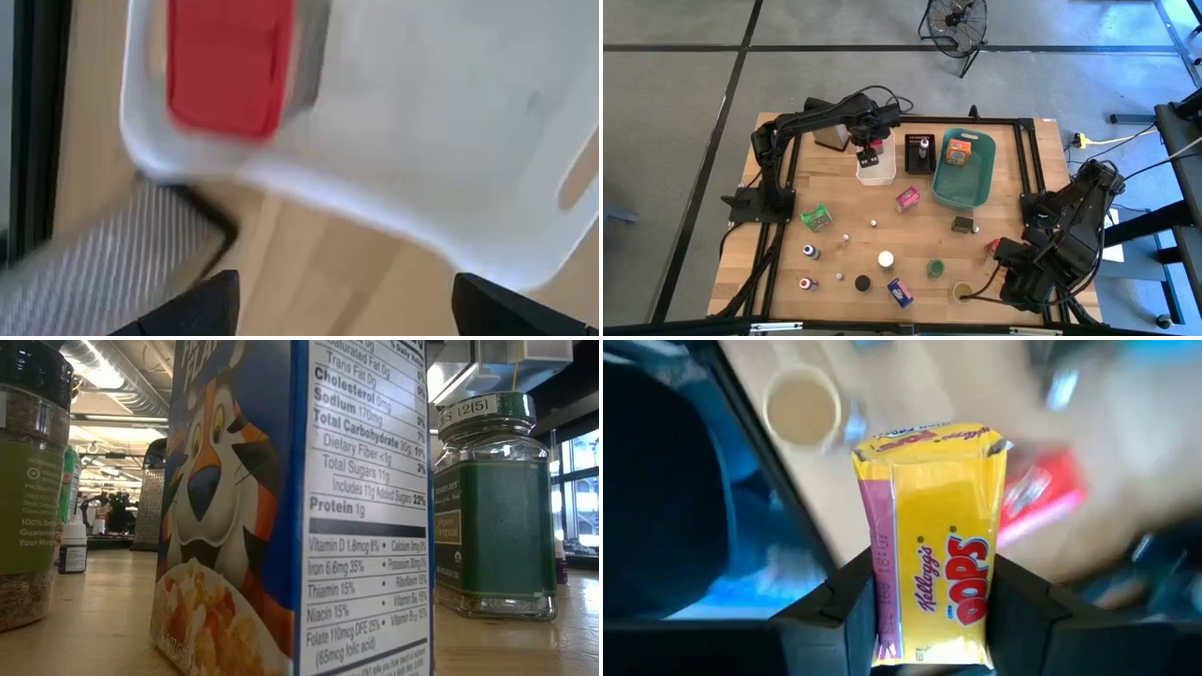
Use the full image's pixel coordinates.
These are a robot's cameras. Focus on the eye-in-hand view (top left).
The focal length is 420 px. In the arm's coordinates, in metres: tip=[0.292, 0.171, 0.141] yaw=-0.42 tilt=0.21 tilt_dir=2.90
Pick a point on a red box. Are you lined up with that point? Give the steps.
Red box: pixel (229, 53)
Where the gripper would land: (375, 157)
Gap right in the image ~ -0.052 m
Gap up in the image ~ 0.058 m
Image right, in the arm's axes = (cos(yaw), sin(yaw)) = (cos(-0.42), sin(-0.42)) = (0.913, -0.408)
Image up, in the arm's axes = (-sin(yaw), cos(yaw)) = (0.408, 0.913)
Move = gap right * image right + gap up * image up = -0.052 * (0.913, -0.408) + 0.058 * (0.408, 0.913) = (-0.024, 0.074) m
Goal = tip + move = (0.292, 0.171) + (-0.024, 0.074) = (0.268, 0.245) m
Length of the move = sqrt((-0.024)**2 + 0.074**2) = 0.078 m
Lined up (within 0.02 m)? 0.078 >= 0.02, so no
